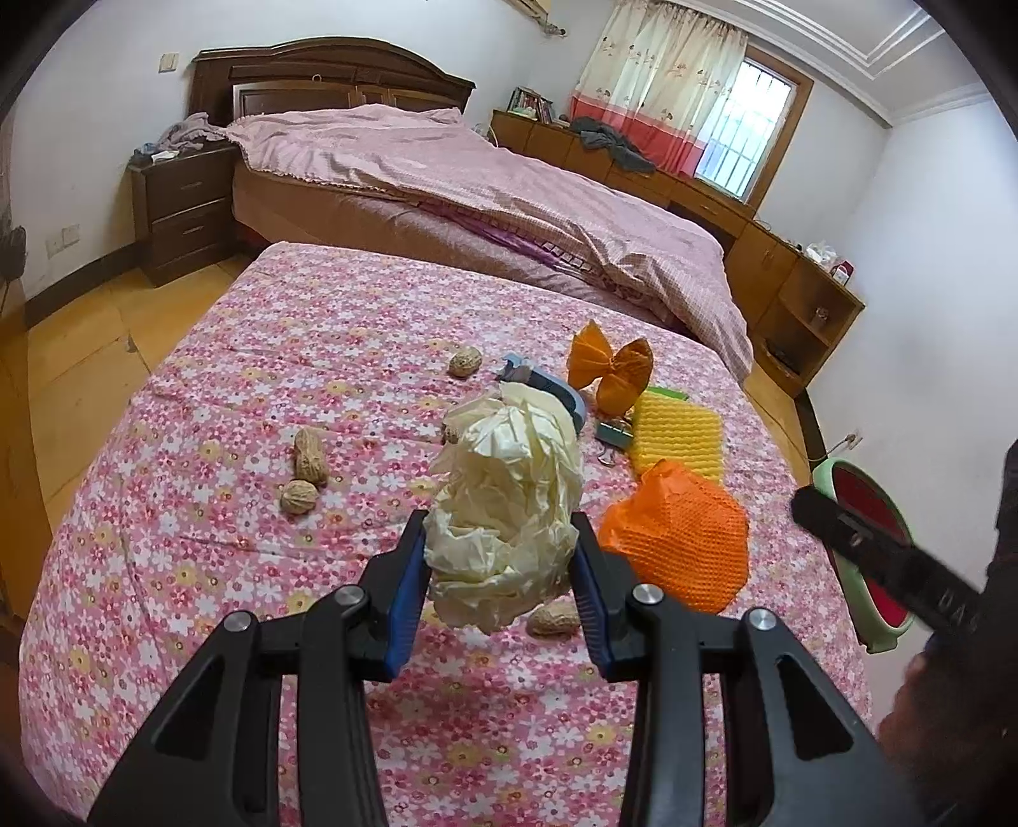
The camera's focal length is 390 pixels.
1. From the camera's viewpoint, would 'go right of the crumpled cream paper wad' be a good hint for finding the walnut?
no
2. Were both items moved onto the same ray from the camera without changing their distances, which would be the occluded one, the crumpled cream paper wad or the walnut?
the walnut
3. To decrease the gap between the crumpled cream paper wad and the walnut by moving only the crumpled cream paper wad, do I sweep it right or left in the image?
left
